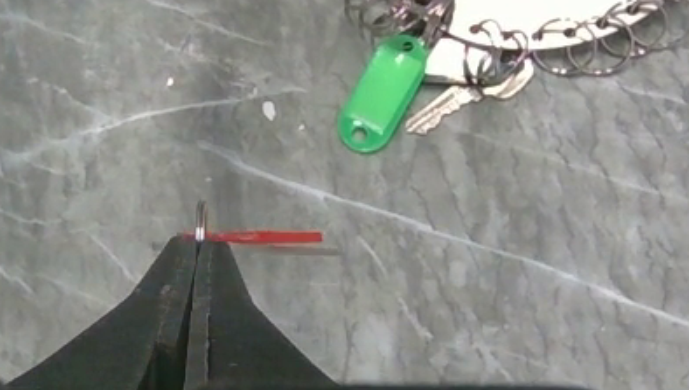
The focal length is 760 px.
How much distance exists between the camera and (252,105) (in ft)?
1.029

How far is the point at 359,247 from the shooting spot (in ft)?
0.993

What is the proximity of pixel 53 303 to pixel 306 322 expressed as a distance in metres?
0.111

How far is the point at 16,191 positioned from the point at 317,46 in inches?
5.80

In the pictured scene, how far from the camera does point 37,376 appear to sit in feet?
0.263

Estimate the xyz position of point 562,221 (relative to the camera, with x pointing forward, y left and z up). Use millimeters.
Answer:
(296, -79, -9)

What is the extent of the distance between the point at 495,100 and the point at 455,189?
0.124ft

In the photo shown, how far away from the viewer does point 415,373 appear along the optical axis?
296 millimetres

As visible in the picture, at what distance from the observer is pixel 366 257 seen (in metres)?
0.302

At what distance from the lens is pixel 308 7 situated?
31.6 cm

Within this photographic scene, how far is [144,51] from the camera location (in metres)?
0.322

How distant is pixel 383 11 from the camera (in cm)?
30.9

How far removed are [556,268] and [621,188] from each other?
3.7cm

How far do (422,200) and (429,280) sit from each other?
31 millimetres

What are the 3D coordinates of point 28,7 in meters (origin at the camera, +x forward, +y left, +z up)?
(0.331, 0.146, 0.087)

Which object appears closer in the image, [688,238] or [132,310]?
[132,310]

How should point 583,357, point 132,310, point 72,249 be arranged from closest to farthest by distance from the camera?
point 132,310 → point 583,357 → point 72,249

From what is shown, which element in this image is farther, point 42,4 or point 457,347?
point 42,4

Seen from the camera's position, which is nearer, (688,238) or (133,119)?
(688,238)

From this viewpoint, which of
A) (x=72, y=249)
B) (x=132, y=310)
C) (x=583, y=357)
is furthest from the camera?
(x=72, y=249)

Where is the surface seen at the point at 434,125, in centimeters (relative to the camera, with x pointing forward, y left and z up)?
(30.4, -3.4, 2.7)

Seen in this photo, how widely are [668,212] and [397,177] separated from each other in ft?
0.316

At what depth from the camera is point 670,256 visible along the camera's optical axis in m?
0.291
